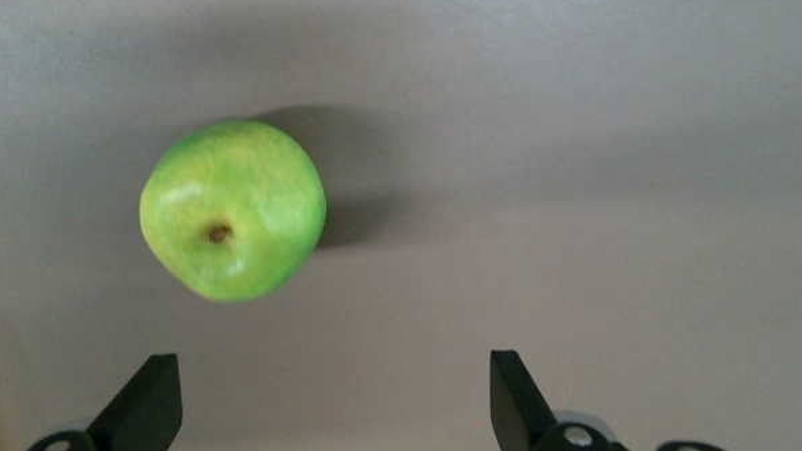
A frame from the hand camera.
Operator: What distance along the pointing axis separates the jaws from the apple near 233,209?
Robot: 0.063 m
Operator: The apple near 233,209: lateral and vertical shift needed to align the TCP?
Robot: left: 0.046 m, up: 0.036 m
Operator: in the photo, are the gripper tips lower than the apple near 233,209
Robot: yes
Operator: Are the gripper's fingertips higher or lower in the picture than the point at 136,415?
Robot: higher
